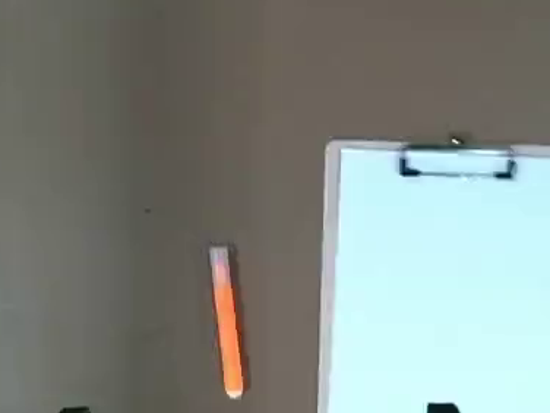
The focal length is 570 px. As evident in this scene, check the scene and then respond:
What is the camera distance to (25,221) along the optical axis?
20.40 inches

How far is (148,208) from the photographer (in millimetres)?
506

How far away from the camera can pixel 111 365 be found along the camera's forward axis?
517 millimetres

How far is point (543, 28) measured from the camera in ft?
1.521

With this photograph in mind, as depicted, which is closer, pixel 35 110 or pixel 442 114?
pixel 442 114

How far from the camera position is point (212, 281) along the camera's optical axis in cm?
50.3

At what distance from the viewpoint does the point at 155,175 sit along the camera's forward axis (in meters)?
0.504

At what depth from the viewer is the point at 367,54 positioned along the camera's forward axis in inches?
18.88

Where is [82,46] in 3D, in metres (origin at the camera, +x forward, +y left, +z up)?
(0.505, 0.169, 0.141)

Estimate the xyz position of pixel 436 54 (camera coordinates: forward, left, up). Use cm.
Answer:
(47.4, -13.7, 12.8)

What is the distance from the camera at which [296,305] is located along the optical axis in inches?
19.56

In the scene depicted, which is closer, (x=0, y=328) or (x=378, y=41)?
(x=378, y=41)

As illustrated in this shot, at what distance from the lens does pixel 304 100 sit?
0.487 m

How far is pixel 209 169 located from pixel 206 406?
0.212 m

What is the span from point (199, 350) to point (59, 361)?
5.15 inches

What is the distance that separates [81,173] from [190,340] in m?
0.178

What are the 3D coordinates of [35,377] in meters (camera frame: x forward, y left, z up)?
(0.525, 0.219, -0.156)

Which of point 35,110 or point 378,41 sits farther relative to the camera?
point 35,110

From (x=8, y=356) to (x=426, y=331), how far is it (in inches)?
14.94

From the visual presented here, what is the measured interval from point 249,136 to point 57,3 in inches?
8.16

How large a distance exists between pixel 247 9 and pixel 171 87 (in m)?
0.094
